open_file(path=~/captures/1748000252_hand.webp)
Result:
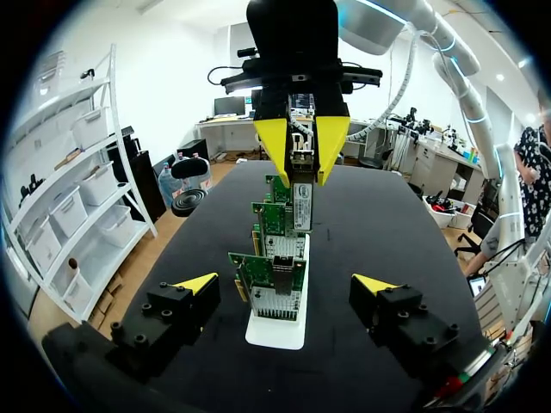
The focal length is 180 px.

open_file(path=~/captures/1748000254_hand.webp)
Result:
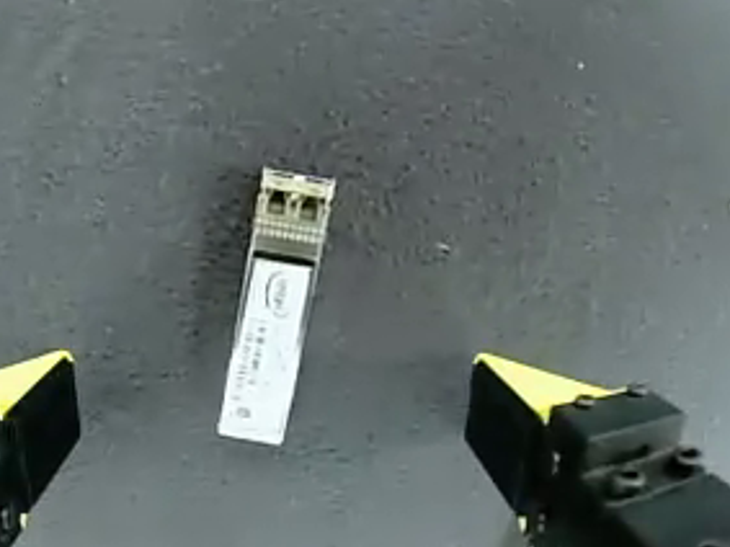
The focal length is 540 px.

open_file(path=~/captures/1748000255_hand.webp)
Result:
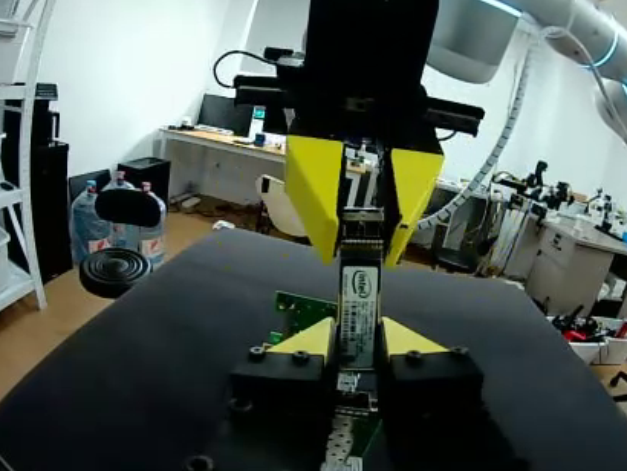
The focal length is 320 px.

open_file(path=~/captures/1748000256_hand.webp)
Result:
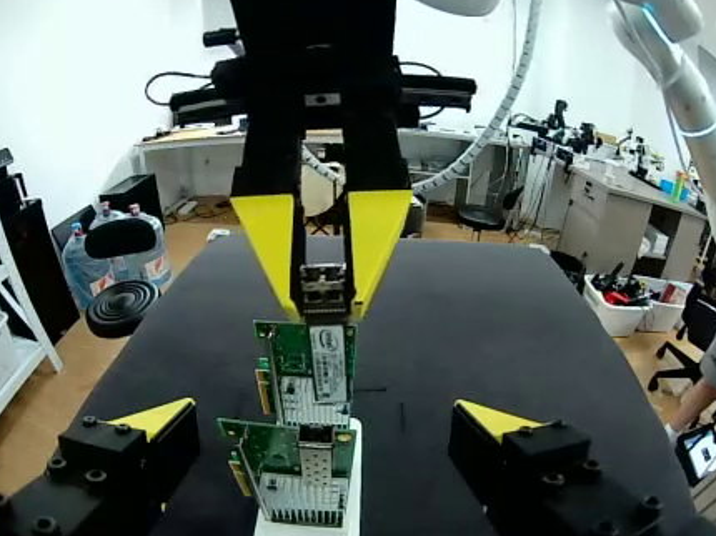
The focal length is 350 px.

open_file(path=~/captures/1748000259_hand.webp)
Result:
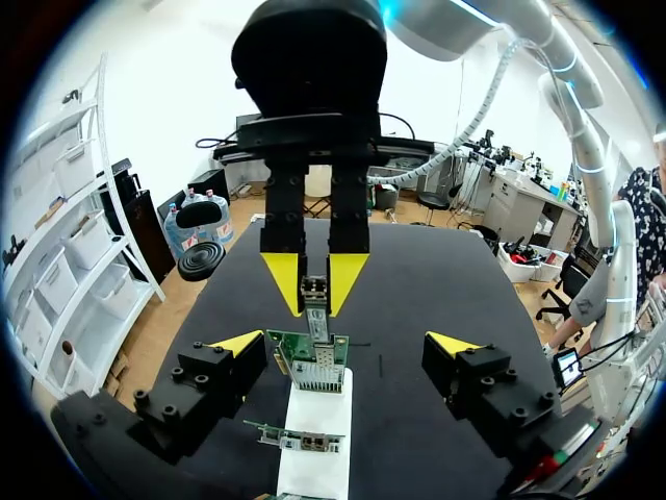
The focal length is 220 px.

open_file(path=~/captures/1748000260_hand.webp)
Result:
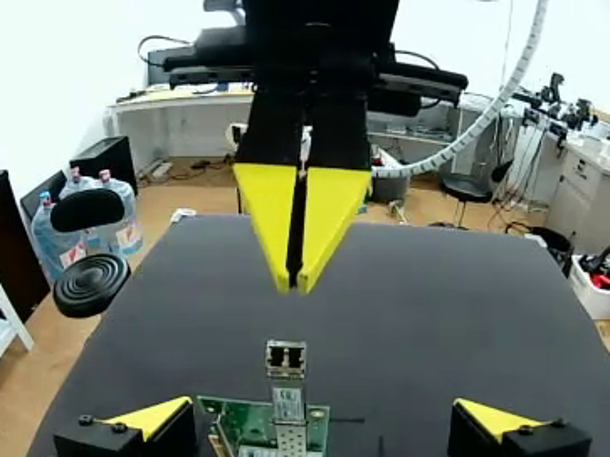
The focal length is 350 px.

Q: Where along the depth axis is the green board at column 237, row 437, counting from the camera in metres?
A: I'd estimate 0.168 m.
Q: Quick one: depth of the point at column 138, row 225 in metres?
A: Somewhere near 1.872 m.
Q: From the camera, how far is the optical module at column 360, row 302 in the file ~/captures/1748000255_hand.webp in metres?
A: It's 0.107 m away.
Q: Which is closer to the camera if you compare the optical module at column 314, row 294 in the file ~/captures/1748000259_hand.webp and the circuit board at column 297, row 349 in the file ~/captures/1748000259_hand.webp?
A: The optical module, I think.
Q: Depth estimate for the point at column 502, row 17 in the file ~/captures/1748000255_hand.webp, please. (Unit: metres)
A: It's roughly 0.209 m from the lens.
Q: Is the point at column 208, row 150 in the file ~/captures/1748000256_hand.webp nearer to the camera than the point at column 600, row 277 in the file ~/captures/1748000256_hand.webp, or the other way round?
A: The point at column 600, row 277 in the file ~/captures/1748000256_hand.webp.
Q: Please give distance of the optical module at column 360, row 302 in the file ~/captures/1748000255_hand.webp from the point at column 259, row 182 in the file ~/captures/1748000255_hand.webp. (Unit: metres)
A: Around 1.791 m, point to point.
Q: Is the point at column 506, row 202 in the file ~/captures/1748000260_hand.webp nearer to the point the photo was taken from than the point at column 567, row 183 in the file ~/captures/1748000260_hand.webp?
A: no
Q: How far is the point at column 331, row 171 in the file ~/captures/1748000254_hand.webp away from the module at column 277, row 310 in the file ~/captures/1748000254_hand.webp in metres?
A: approx 0.031 m
